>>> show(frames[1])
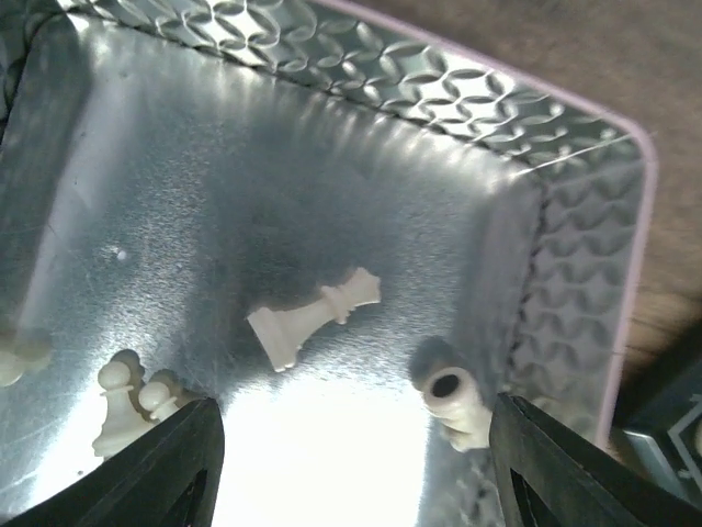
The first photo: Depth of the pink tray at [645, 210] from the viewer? Approx. 11.3cm.
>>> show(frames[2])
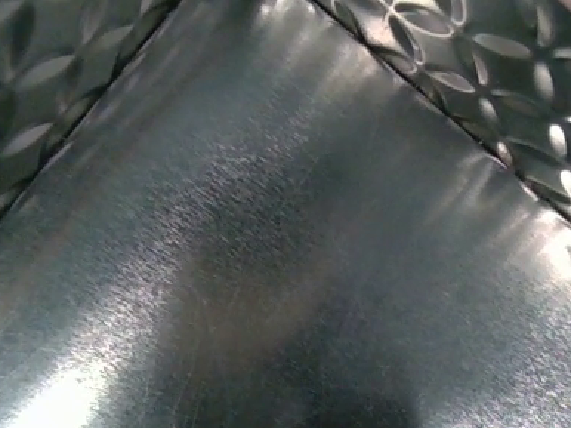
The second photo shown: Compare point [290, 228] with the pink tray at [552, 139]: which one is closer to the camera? The pink tray at [552, 139].
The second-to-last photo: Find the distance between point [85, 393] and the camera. Approx. 12.6cm.
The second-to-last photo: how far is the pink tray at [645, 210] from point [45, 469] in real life Approx. 18.4cm.
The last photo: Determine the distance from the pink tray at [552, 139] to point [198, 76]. Approx. 5.7cm.
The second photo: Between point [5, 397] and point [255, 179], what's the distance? Approx. 5.2cm.
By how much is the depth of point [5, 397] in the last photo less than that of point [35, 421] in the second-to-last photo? 2.8cm.
